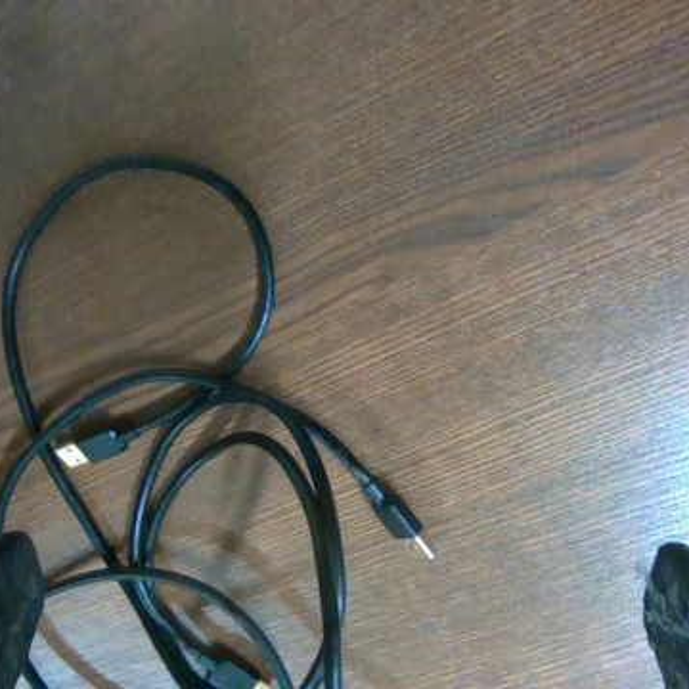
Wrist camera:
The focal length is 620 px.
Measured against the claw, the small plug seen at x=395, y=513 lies right.
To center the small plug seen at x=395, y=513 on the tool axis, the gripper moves 1 in to the right and 4 in down.
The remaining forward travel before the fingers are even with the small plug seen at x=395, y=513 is 5 in.
